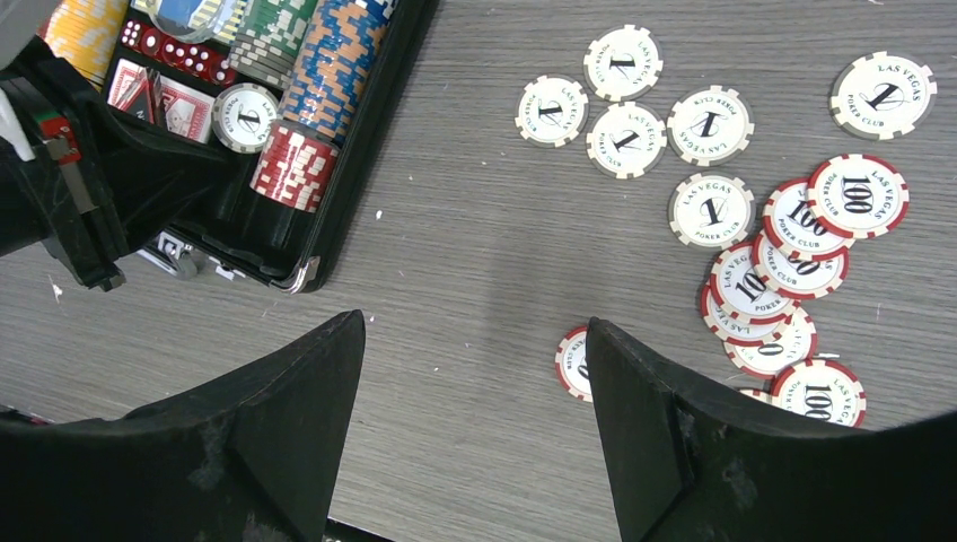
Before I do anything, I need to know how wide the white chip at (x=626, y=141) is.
3.9 cm.
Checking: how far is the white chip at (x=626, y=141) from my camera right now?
24.9 cm.
